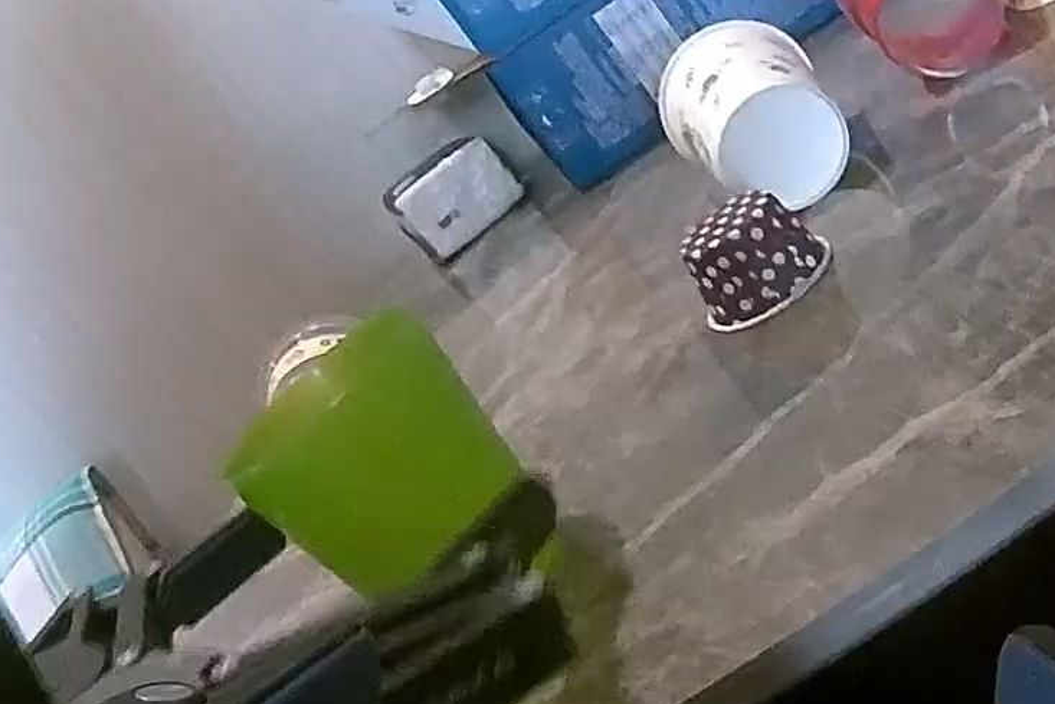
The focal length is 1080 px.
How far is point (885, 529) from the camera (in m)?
0.23
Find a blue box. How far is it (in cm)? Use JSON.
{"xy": [586, 75], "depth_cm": 66.0}
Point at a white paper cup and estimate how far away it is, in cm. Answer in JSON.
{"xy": [746, 108], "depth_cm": 39.1}
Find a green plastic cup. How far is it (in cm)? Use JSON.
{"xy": [370, 458], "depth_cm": 27.0}
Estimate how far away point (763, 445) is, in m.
0.29
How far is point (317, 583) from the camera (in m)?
0.42
